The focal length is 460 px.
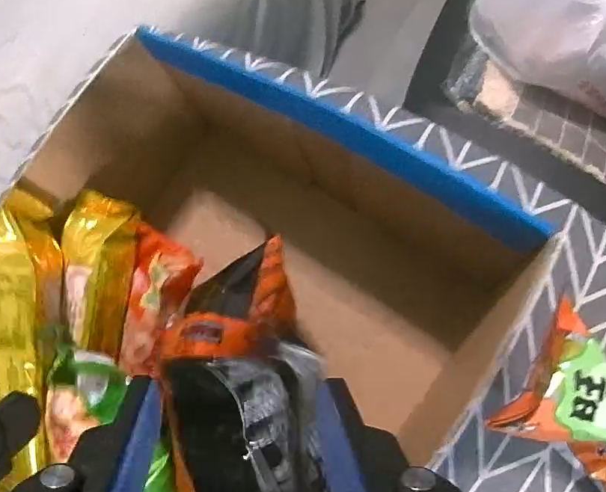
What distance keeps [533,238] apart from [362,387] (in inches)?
5.17

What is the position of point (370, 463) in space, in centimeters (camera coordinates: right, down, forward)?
(1.5, 4.3, 8.5)

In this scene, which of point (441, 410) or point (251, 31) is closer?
point (441, 410)

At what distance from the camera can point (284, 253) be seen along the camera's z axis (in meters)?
0.273

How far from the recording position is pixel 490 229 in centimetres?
16.9

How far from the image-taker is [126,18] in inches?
28.06

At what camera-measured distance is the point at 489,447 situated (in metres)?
0.224

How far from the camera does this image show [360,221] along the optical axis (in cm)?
26.9

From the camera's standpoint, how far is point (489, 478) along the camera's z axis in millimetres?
218

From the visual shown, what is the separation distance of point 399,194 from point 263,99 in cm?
7.3

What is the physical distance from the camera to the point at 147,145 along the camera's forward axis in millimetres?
263

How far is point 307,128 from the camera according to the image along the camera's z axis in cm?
20.1

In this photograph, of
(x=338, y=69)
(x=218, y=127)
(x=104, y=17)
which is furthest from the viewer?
(x=338, y=69)

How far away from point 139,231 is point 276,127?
0.305ft

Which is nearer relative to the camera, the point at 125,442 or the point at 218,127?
the point at 125,442

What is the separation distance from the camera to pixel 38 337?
0.188 m

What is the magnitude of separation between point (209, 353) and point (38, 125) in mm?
694

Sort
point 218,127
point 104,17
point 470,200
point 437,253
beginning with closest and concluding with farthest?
point 470,200, point 437,253, point 218,127, point 104,17

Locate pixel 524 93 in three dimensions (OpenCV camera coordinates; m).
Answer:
(0.259, -0.176, 0.466)

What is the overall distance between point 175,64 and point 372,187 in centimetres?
11.8

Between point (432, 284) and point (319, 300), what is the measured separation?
0.214 feet

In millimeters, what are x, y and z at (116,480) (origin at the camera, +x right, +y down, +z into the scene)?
(-35, 45, 75)

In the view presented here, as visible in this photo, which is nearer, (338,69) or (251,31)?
(251,31)
